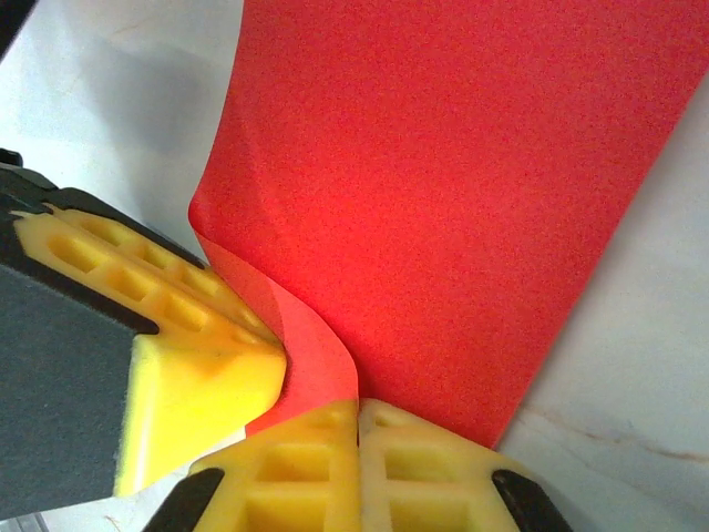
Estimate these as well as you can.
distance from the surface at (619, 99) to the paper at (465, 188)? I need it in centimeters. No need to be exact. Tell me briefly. They're about 3 centimetres apart.
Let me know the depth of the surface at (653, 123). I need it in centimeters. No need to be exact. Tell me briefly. Around 6 centimetres.
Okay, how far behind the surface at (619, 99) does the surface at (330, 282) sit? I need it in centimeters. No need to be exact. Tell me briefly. By about 4 centimetres.
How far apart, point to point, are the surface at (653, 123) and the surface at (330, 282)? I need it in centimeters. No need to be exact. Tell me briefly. About 7 centimetres apart.
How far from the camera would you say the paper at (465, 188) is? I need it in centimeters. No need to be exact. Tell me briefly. About 8 centimetres from the camera.
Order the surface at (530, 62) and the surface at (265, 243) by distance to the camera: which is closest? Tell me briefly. It looks like the surface at (530, 62) is nearer.
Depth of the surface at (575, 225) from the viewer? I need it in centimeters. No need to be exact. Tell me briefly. Depth: 7 centimetres.
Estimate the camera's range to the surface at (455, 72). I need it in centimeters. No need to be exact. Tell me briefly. It's roughly 8 centimetres from the lens.
